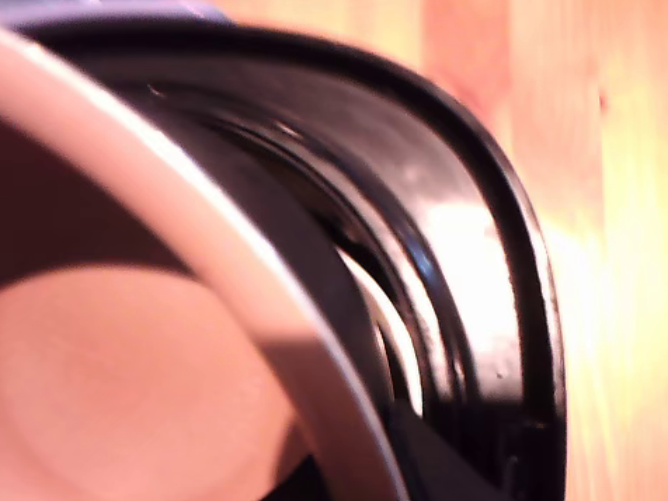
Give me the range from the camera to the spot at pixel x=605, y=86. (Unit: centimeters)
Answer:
33.1 centimeters
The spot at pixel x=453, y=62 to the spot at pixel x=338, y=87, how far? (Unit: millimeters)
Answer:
215 millimeters
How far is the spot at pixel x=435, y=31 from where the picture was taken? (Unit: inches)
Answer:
13.9 inches
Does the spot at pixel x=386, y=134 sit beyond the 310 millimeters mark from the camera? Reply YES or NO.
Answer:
NO
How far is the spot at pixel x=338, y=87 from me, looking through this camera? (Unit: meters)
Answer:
0.153 meters
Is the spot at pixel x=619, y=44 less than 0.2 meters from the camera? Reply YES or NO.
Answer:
NO
